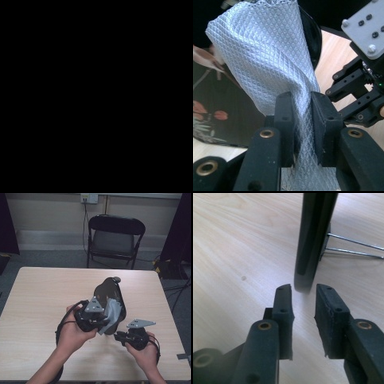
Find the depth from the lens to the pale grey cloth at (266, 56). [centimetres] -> 9.0cm
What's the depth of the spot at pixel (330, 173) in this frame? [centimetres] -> 8.6cm
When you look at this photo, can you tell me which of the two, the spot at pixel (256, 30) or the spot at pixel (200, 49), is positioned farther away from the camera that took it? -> The spot at pixel (200, 49)
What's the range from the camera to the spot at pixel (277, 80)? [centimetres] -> 9.6cm
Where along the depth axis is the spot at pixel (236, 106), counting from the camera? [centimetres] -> 19.2cm
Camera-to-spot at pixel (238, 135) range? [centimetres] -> 24.3cm
